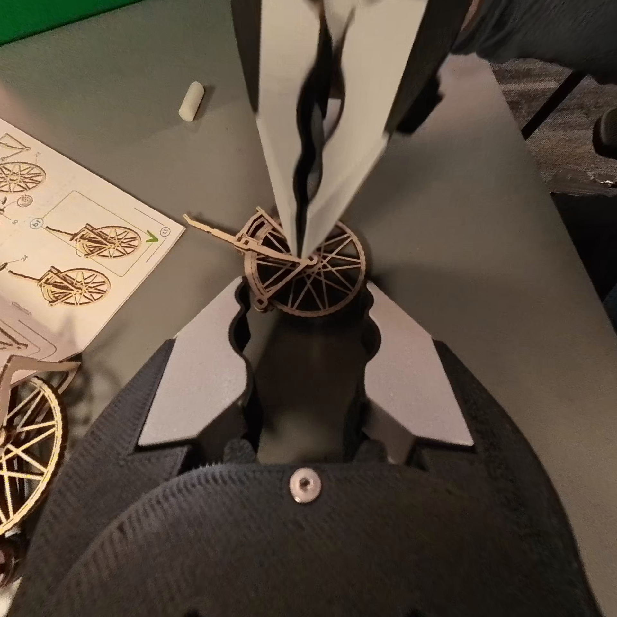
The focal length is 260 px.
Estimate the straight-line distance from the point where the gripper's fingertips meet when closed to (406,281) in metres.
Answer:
0.059

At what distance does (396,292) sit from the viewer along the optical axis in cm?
15.4

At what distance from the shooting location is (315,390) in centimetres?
13.7

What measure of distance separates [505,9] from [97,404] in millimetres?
311

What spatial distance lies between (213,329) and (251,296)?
5.6 centimetres

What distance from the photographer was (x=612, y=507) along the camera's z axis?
126 mm

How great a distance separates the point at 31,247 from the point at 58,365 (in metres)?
0.081

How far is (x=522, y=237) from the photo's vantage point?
6.58 inches

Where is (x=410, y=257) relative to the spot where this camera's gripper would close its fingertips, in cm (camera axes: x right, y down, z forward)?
(6.3, -1.6, 0.9)

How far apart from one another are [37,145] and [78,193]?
52mm

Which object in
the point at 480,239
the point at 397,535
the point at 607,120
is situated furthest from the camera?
the point at 607,120

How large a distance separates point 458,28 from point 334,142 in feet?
0.176

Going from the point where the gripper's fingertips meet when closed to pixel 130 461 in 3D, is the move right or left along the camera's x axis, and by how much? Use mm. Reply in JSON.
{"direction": "left", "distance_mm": 39}

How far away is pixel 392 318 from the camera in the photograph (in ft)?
0.340

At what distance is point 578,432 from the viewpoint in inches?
5.33

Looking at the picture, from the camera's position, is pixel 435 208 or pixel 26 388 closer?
pixel 26 388

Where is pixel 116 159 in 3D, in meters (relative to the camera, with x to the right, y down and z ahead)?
(-0.128, -0.099, 0.172)

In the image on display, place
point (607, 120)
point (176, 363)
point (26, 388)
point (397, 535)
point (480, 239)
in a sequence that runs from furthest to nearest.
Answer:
point (607, 120)
point (480, 239)
point (26, 388)
point (176, 363)
point (397, 535)

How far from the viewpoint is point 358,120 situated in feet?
0.354

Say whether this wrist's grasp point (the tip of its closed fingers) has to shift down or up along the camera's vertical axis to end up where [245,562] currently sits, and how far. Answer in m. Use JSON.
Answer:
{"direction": "down", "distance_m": 0.055}

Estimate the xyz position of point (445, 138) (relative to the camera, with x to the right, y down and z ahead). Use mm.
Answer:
(100, -124, 188)

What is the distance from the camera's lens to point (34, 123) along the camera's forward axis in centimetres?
17.8

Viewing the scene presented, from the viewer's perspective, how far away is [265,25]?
0.344ft

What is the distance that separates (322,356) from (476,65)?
267 mm

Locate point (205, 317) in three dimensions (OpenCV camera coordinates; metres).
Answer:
(-0.041, 0.004, 0.102)

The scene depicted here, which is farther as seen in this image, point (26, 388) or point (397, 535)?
point (26, 388)
